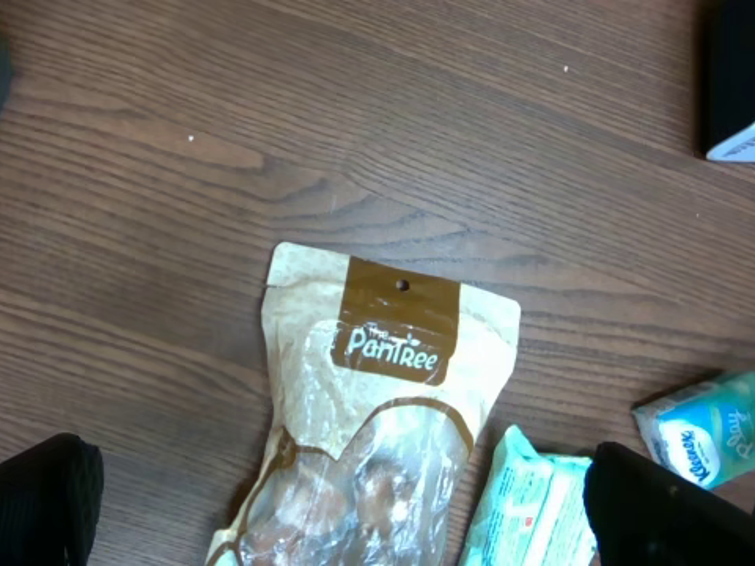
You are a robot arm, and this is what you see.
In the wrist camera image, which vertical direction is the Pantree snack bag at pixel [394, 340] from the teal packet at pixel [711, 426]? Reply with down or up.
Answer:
up
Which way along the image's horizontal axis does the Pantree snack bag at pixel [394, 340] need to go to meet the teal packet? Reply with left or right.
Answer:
right
